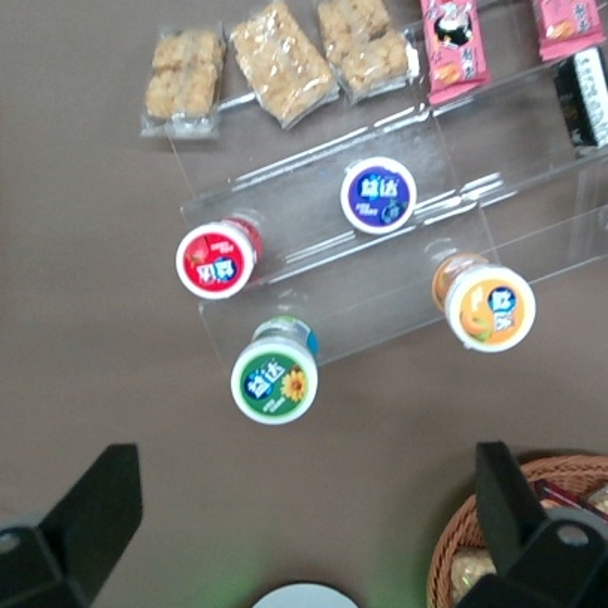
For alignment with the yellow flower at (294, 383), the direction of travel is left.
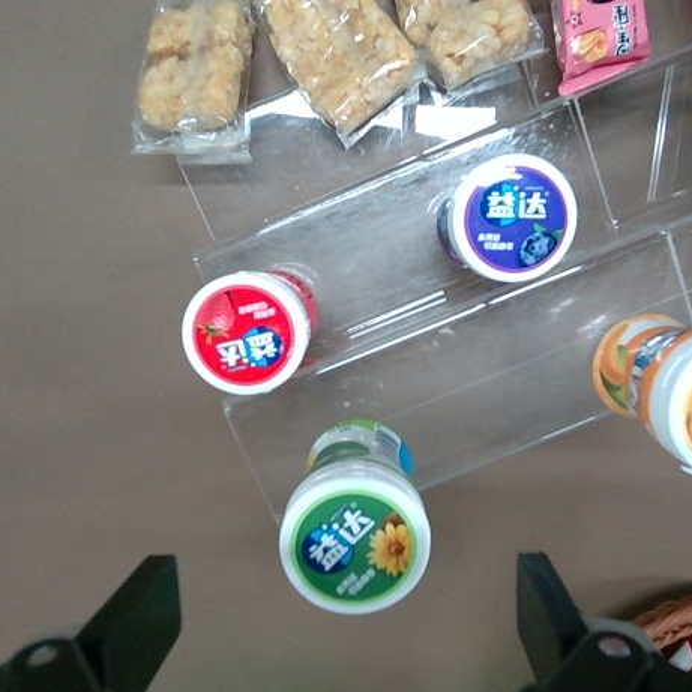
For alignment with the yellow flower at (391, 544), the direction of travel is right.
